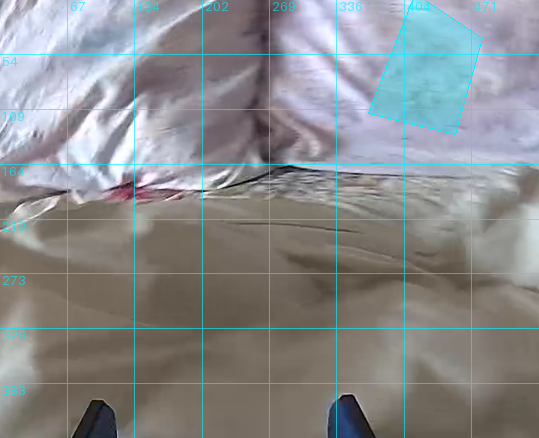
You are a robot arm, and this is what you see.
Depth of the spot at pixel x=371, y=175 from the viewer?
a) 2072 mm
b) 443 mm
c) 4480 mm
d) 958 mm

b)

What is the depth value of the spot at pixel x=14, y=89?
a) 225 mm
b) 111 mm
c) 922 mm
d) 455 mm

d)

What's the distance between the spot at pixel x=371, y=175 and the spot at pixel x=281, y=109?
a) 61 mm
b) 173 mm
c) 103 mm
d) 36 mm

c)

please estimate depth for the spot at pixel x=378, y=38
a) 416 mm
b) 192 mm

a)

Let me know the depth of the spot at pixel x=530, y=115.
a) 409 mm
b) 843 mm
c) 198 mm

a)

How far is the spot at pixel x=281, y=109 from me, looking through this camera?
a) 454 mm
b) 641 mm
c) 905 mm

a)

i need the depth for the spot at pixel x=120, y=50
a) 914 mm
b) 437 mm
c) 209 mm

b)

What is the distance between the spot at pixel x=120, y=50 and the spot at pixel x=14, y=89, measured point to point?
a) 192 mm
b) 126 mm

b)

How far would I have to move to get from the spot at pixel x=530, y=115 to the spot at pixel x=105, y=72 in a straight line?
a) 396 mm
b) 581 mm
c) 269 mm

a)

